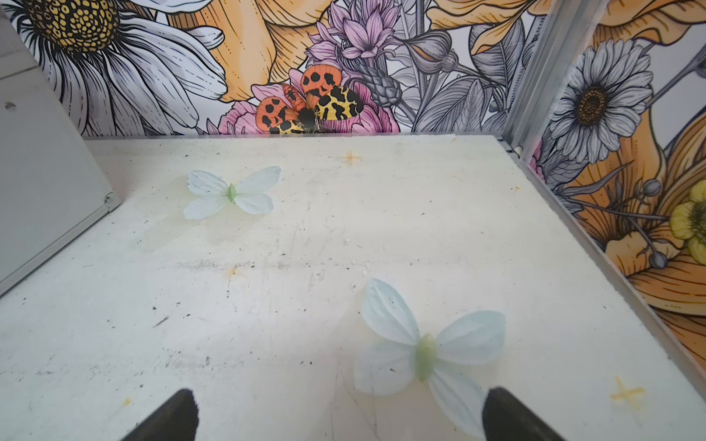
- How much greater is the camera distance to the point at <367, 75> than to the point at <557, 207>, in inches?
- About 2.8 in further away.
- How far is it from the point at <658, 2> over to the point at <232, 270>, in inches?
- They're about 17.4 in apart.
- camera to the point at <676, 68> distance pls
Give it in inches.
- The point at <676, 68> sits about 10.9 in away.
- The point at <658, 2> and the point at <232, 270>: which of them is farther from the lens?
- Looks like the point at <658, 2>.
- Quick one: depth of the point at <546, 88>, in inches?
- It's 15.9 in away.
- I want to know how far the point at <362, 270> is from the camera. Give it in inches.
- Roughly 9.6 in from the viewpoint.
